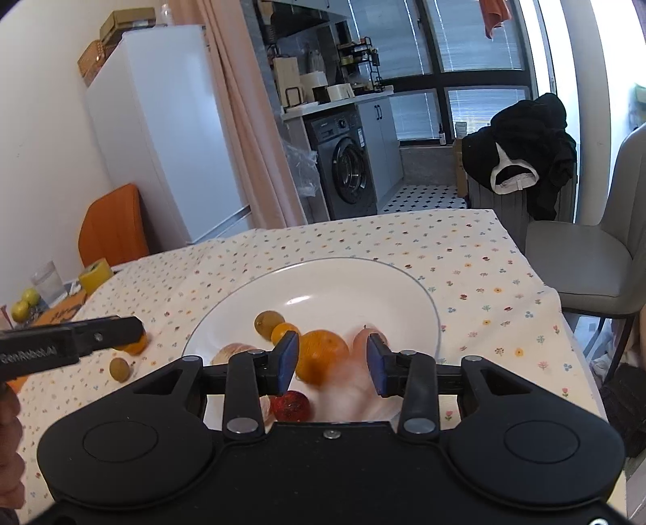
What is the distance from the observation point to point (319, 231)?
45.7 centimetres

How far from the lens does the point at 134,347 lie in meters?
0.284

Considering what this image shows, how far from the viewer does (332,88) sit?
170.1 centimetres

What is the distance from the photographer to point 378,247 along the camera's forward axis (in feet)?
1.237

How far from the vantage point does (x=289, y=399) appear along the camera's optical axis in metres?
0.175

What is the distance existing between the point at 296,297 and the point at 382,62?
9.008ft

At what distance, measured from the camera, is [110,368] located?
0.250 meters

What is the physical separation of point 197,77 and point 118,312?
966 mm

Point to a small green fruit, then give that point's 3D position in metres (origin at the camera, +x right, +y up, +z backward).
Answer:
(119, 368), at (-0.230, -0.111, -0.253)

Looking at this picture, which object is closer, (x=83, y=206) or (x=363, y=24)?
(x=83, y=206)

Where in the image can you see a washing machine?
(349, 170)

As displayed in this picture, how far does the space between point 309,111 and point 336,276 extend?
1434mm

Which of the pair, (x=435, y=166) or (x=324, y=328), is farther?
(x=435, y=166)

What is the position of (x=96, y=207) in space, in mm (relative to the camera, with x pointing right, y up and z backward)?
(-1053, 264, -1022)

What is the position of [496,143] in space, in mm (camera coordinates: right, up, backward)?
(562, 422, -854)

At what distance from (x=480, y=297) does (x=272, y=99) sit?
4.565 ft

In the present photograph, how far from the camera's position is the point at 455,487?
3.8 cm

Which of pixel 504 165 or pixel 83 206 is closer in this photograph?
pixel 504 165

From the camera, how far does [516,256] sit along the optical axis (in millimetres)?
288
